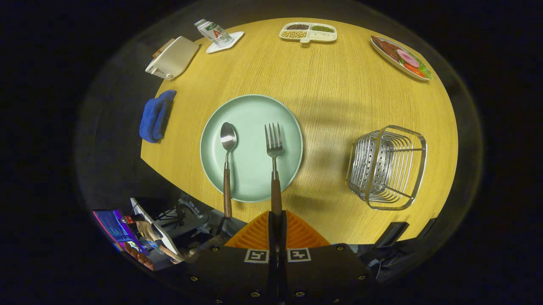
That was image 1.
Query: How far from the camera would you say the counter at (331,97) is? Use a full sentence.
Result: The camera is separated from the counter at (331,97) by 8.7 in.
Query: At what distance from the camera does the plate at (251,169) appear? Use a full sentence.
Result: In camera coordinates, the plate at (251,169) has a depth of 10.3 in.
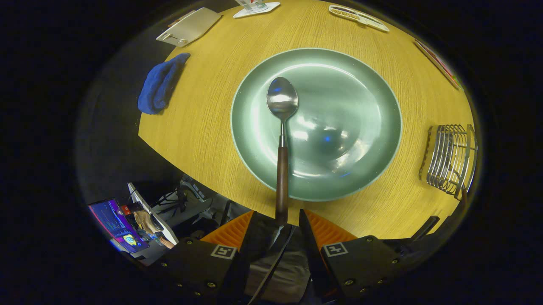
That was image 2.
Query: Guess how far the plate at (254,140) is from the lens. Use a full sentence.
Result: The plate at (254,140) lies at roughly 7.3 in from the camera.
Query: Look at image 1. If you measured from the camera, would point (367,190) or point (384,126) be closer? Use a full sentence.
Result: Out of point (367,190) and point (384,126), closest to the camera is point (367,190).
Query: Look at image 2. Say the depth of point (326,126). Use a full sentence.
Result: The distance from the camera to point (326,126) is 6.4 in.
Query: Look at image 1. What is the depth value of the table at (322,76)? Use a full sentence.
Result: The camera sees the table at (322,76) at a depth of 8.7 in.
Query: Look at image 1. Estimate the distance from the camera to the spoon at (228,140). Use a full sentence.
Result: The distance between the lens and the spoon at (228,140) is 10.3 in.
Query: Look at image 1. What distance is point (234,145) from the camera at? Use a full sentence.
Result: Along the camera's viewing axis, point (234,145) is 10.2 in out.
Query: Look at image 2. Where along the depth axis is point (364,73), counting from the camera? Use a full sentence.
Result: Judging by eye, point (364,73) is 4.6 in from the camera.
